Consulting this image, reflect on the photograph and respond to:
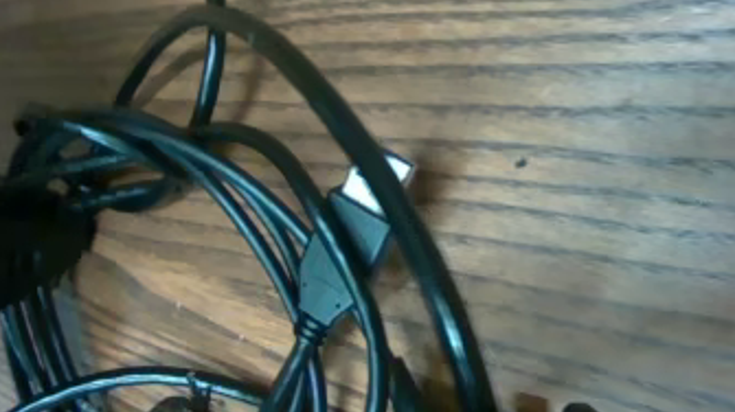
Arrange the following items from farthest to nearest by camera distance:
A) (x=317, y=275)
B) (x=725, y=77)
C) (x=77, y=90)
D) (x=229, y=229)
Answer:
(x=77, y=90) > (x=229, y=229) > (x=317, y=275) > (x=725, y=77)

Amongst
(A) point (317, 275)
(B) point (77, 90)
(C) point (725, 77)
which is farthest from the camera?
(B) point (77, 90)

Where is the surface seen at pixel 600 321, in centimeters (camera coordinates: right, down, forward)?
(5.0, 2.4, 15.1)

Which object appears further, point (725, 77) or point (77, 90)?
point (77, 90)

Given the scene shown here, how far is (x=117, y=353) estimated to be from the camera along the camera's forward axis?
0.731 feet

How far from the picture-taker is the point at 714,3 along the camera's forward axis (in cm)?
13.7

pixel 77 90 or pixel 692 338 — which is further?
pixel 77 90

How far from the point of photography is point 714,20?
13.7 cm

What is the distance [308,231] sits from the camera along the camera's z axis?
0.17 metres

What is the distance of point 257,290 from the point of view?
0.641 feet

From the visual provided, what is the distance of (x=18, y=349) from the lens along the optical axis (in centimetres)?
23.2

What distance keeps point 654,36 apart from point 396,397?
0.10 metres

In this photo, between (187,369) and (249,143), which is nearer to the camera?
(249,143)

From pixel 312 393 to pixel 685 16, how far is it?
0.394 ft

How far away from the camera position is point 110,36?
0.22 metres

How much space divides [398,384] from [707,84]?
0.09 metres

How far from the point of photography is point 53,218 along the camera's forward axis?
210mm

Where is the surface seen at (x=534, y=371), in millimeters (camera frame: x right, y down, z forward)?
(37, 37, 158)

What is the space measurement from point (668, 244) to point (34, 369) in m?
0.19

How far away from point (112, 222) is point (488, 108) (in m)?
0.12

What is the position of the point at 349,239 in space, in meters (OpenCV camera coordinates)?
(-0.004, 0.007, 0.155)

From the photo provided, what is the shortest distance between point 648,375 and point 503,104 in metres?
0.07

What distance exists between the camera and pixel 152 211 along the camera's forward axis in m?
0.21
